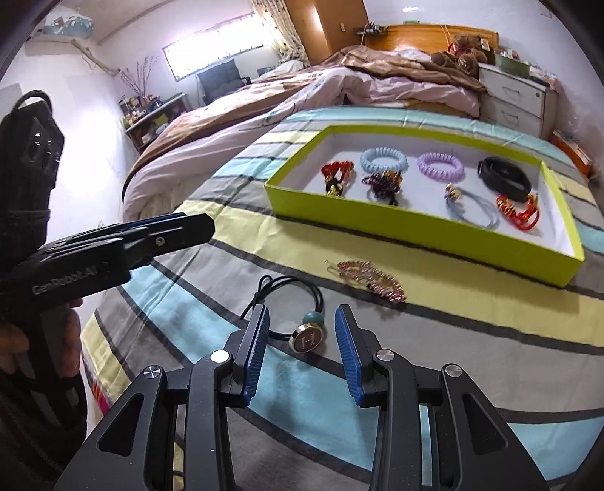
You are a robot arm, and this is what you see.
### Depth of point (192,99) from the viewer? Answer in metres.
2.035 m

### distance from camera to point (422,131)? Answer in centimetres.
21.2 cm

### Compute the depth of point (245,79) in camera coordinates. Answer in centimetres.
196.1 cm

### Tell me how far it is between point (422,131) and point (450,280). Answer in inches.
7.1 in

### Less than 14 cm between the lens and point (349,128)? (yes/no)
no

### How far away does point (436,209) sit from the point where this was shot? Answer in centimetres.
17.0 cm

